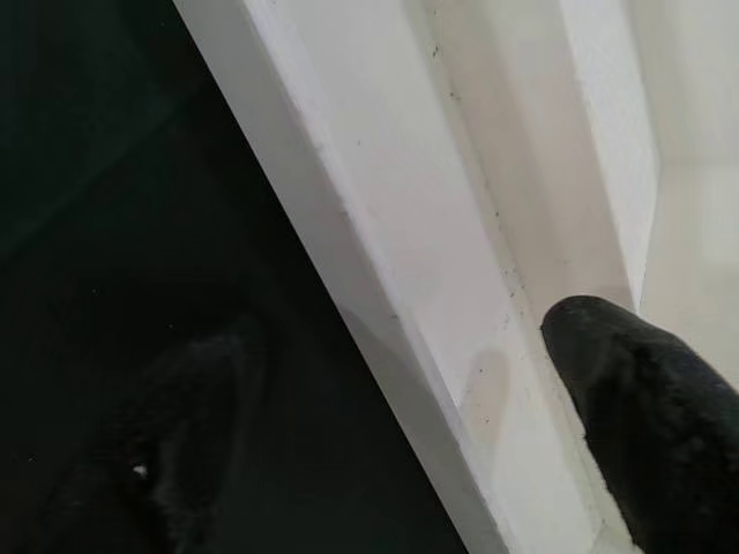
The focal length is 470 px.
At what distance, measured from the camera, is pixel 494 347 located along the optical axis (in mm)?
145

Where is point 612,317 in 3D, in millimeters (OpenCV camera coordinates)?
(43, 8, 82)

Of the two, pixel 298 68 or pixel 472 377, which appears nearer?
pixel 298 68

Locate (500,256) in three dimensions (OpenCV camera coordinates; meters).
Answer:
(0.041, -0.005, 0.146)

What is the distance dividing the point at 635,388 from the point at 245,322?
7.7 cm

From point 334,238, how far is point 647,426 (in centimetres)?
5.9

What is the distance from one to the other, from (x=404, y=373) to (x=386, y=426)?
0.04m

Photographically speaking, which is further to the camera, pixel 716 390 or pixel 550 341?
pixel 550 341

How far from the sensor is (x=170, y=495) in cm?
6.4

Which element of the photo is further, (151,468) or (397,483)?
(397,483)

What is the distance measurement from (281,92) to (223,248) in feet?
0.13

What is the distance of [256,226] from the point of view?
0.360 ft

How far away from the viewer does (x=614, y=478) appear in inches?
2.82

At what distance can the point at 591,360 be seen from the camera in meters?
0.08

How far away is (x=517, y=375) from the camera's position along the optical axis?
149 millimetres

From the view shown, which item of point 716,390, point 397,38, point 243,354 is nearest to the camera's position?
point 716,390

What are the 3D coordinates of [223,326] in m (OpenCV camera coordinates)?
(-0.032, 0.012, 0.101)

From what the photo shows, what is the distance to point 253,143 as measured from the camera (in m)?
0.09

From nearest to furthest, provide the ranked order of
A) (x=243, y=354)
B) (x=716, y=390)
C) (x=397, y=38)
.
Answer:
(x=716, y=390), (x=243, y=354), (x=397, y=38)

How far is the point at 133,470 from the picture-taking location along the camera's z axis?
0.199ft

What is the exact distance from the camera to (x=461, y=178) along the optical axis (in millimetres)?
139

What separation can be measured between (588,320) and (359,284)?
44 mm
